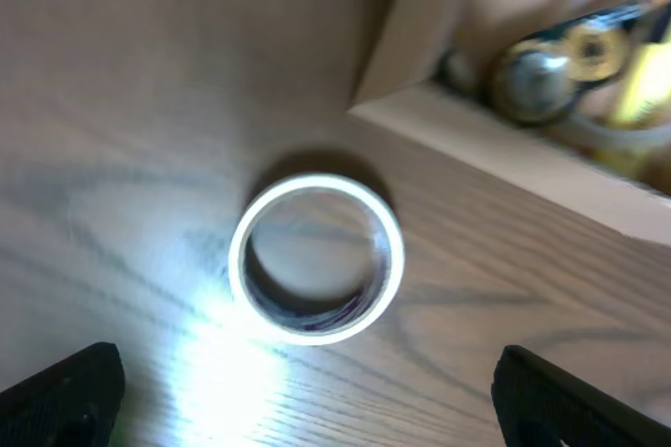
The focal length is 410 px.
- fingertips to the yellow marker at x=665, y=57 along approach axis: 159 mm
- finger alignment to the yellow marker at x=665, y=57: right by 191 mm, then up by 58 mm
